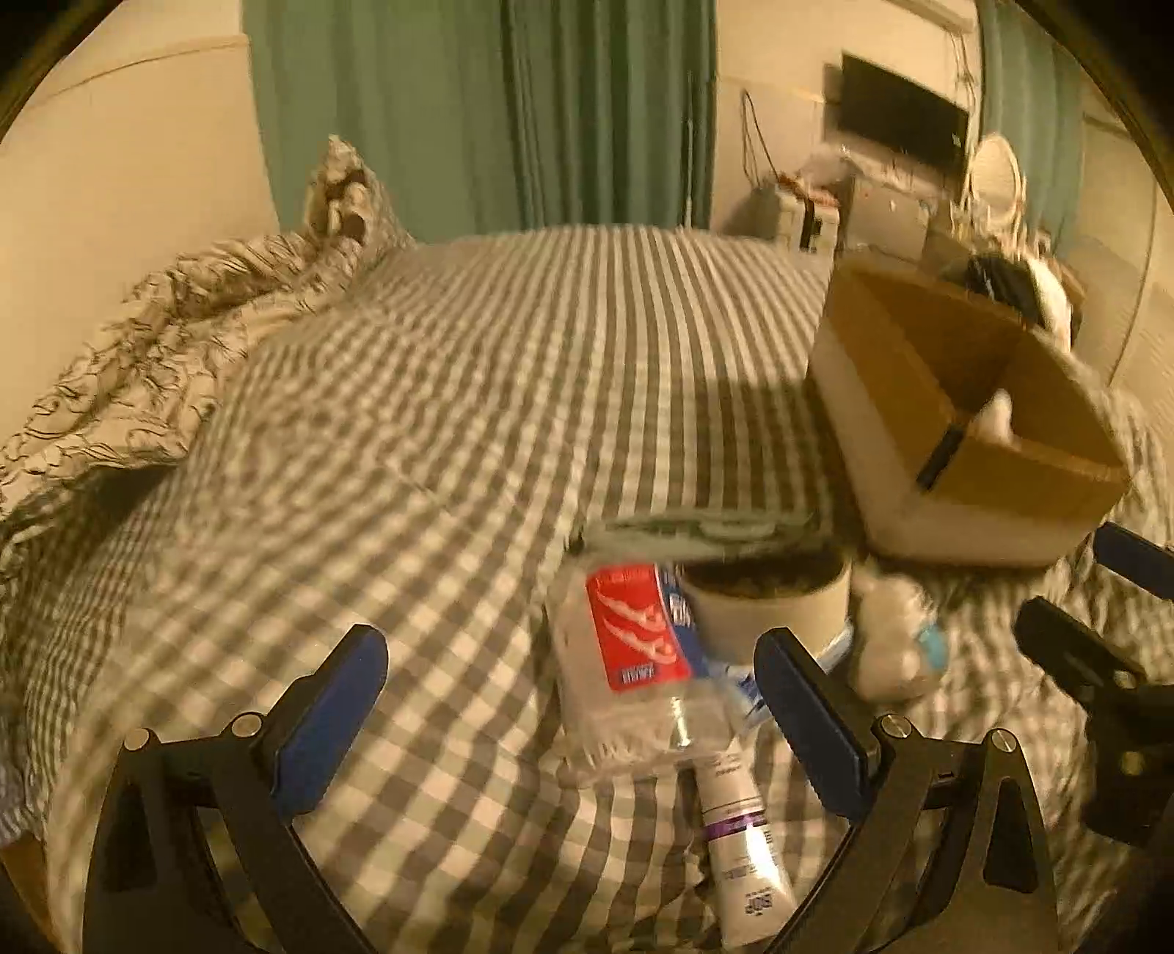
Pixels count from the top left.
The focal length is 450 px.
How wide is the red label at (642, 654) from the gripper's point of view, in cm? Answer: 2.7 cm
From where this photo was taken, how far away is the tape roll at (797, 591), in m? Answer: 0.170 m
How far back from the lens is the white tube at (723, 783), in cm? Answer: 15.3 cm
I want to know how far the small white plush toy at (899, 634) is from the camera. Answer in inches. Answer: 6.2 in
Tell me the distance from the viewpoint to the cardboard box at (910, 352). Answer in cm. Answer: 16.8 cm
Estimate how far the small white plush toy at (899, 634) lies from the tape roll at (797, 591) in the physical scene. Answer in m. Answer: 0.059 m
